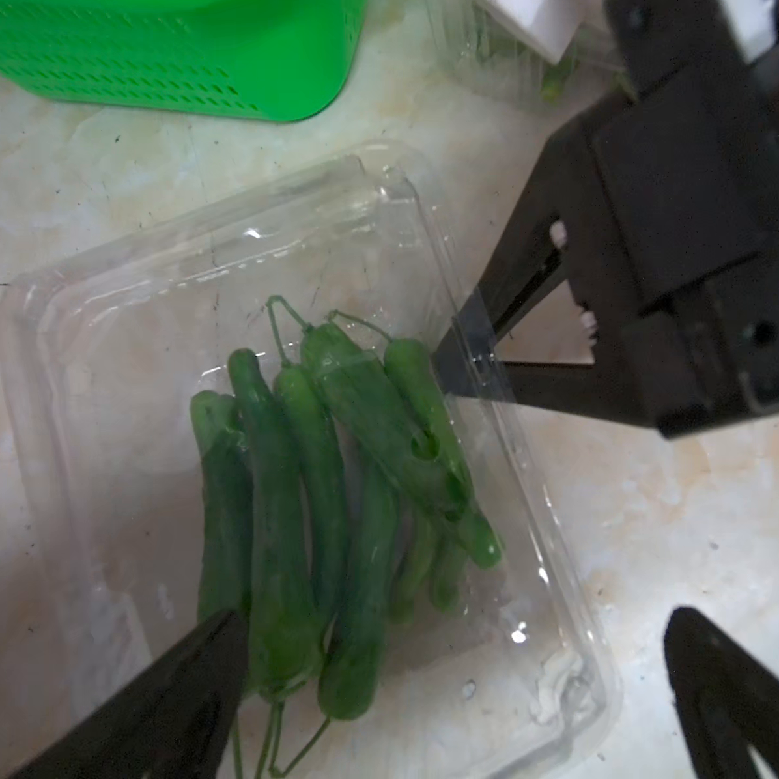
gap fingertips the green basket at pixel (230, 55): 21.5 centimetres
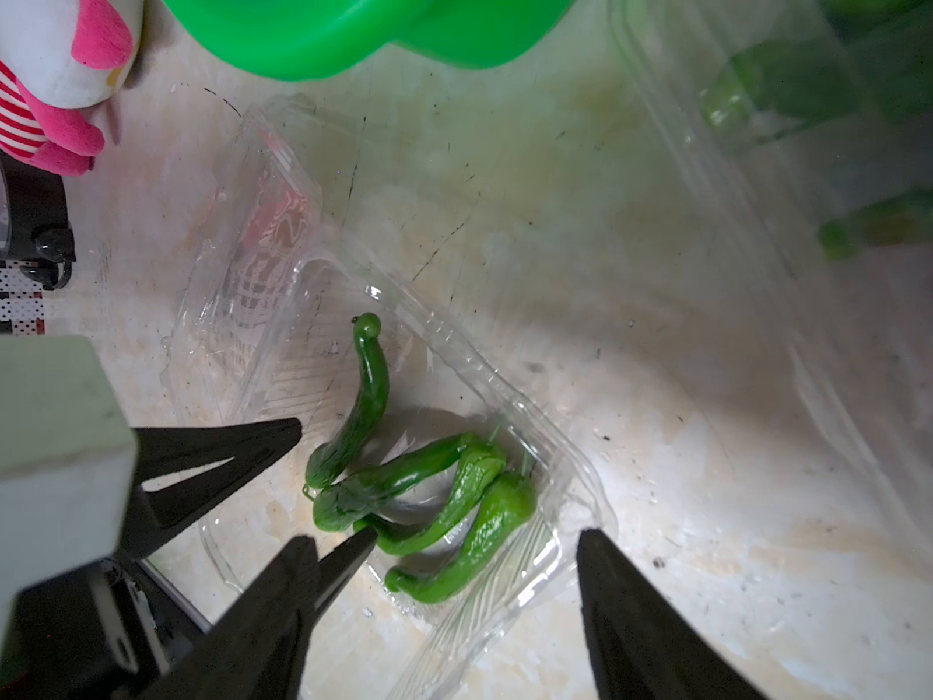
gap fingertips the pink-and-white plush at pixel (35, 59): 37.3 centimetres
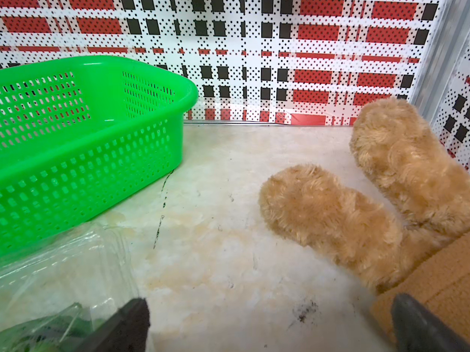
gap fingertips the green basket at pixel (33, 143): 44.9 centimetres
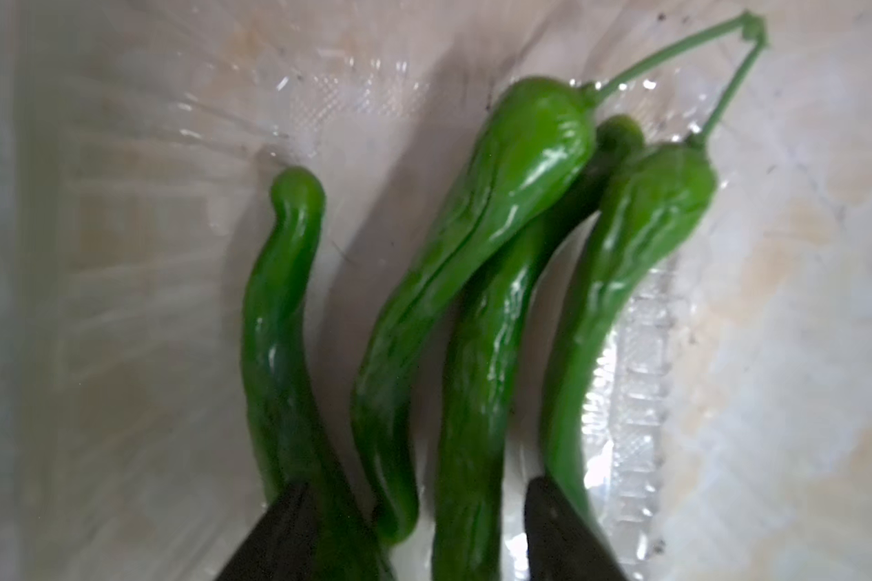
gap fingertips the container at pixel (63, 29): 12.4 centimetres
